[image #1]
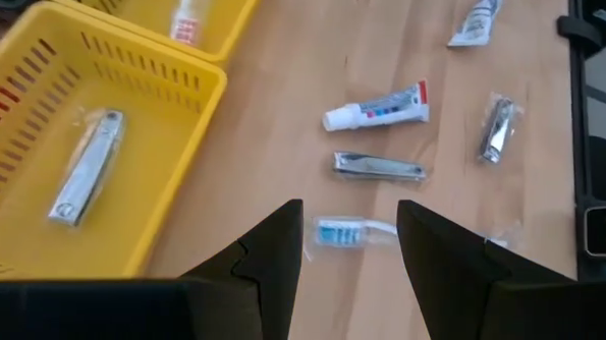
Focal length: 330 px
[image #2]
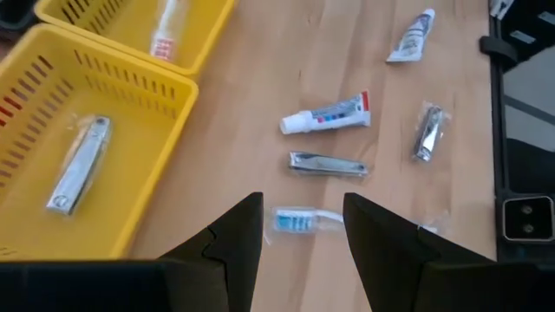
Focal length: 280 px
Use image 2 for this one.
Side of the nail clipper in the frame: left.
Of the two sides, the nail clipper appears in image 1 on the left.
